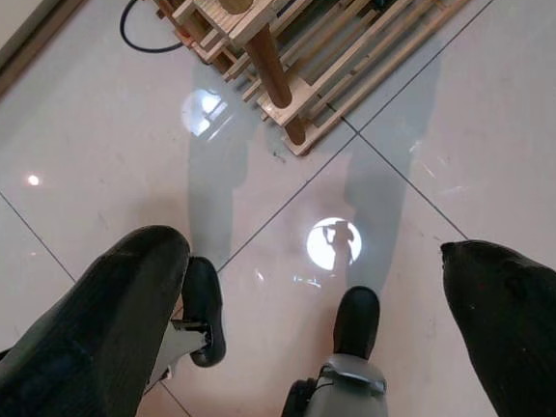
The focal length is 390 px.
Input: Give the depth of the floor at (100, 141) relative to the camera. Measure in centimetres.
Output: 75.1
Input: how far the floor at (100, 141) from the spot at (363, 133)
Measure in centimetres.
Output: 49.7
Input: If I'm looking through this camera, how far away is the spot at (139, 3)? Measure in centimetres.
Output: 73.5
Input: what is distance between the spot at (90, 220) and the spot at (205, 239)
Measure in centimetres.
Output: 23.6
